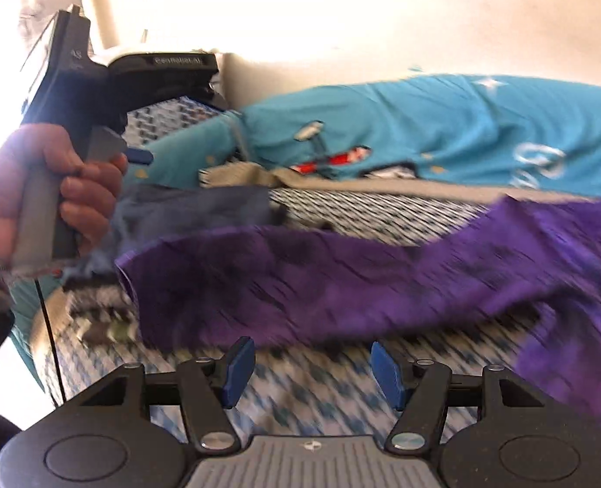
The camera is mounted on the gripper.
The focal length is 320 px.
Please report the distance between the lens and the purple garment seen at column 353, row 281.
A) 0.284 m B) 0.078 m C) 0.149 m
A) 0.284 m
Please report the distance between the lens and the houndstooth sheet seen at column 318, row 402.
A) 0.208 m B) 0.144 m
A) 0.208 m
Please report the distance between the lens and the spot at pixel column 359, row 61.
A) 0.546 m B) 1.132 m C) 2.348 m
A) 0.546 m
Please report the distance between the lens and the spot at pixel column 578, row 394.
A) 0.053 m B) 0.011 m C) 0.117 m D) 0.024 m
C) 0.117 m
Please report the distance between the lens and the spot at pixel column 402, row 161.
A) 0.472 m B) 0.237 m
A) 0.472 m
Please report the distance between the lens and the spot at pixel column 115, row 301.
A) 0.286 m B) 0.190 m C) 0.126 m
A) 0.286 m
